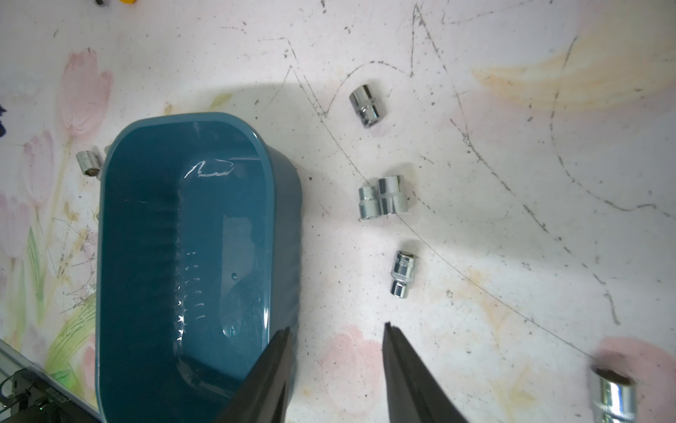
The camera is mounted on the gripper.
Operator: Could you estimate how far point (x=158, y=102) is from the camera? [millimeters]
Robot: ~267 millimeters
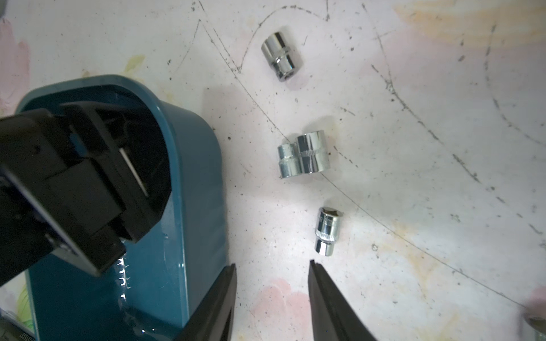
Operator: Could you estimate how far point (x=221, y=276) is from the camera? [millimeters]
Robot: ~83 millimeters
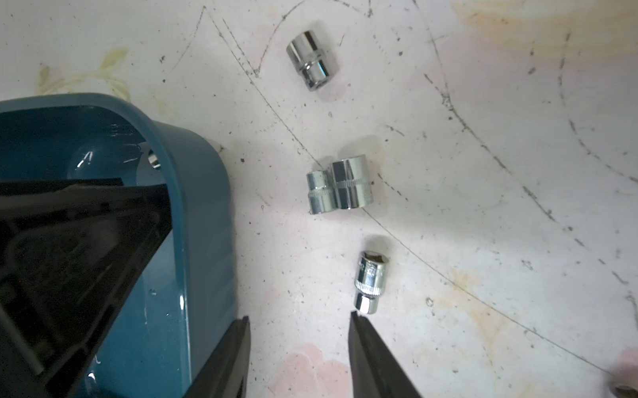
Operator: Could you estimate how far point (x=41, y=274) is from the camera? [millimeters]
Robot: ~77 millimeters
